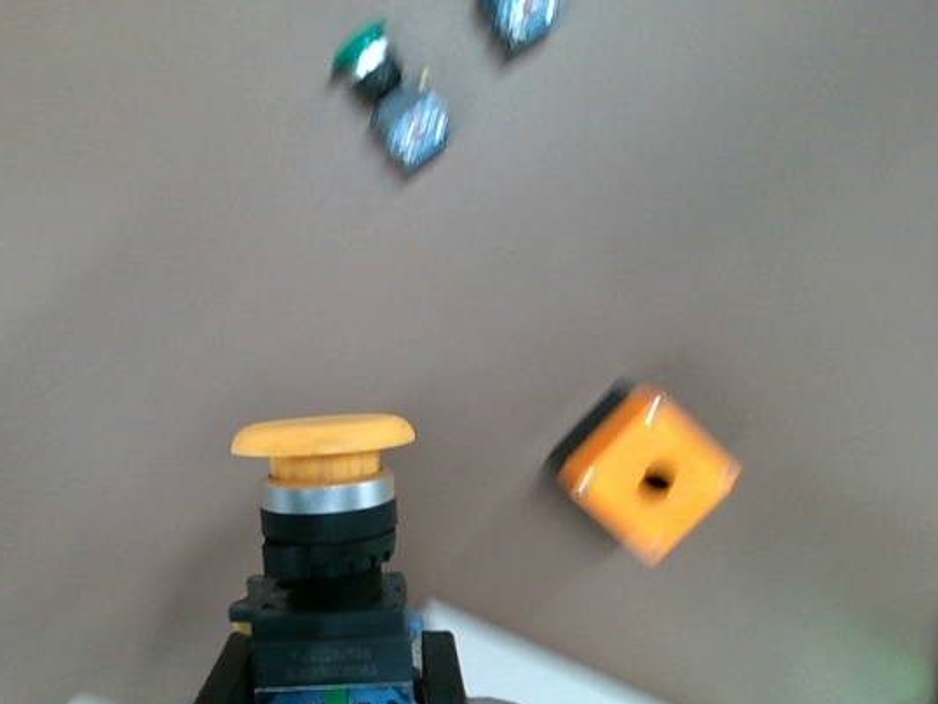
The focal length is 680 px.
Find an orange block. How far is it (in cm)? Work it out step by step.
Pixel: (645, 471)
Edge pixels: (588, 417), (698, 521)
Apparent size = √((698 - 588)² + (521 - 417)²) = 151 px
Physical size ≈ 9.8 cm
Distance = focal length · physical size / apparent size = 680 · 9.8 / 151 = 44.1 cm
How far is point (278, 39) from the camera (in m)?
0.41
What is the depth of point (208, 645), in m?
0.50
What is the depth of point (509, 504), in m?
0.48
